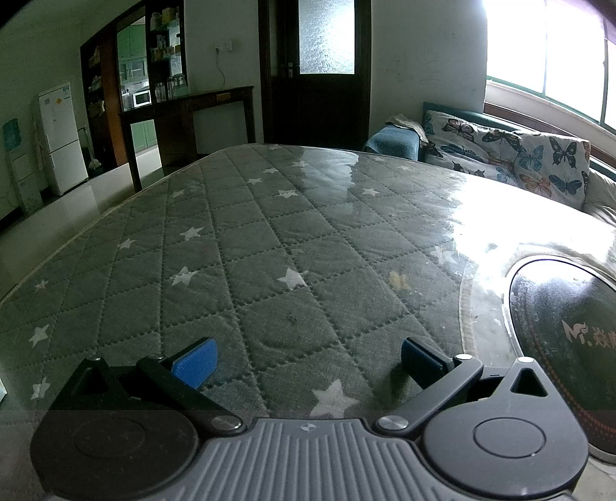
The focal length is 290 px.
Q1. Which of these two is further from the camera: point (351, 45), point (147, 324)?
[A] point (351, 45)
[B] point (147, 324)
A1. A

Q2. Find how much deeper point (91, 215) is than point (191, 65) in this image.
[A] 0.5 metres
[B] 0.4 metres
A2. A

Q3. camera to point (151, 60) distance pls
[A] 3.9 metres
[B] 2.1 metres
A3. B

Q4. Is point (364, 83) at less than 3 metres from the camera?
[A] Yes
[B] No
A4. A

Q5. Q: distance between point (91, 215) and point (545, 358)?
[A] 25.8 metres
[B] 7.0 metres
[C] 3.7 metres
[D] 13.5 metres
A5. C

